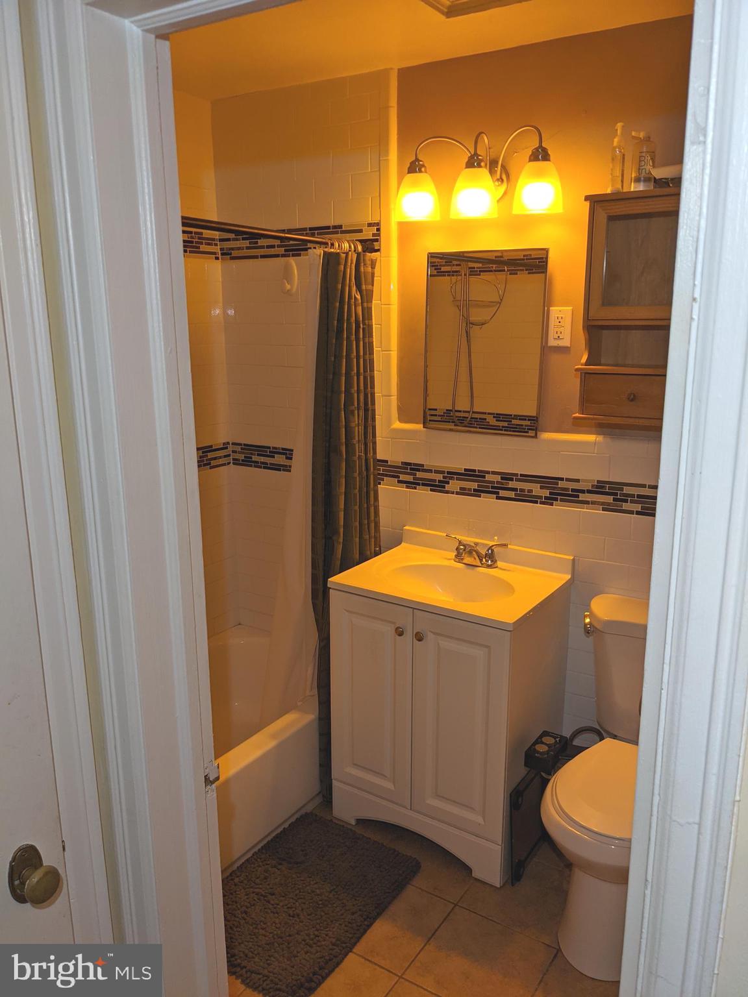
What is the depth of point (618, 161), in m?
2.048
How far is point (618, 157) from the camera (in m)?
2.048
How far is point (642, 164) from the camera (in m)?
2.029
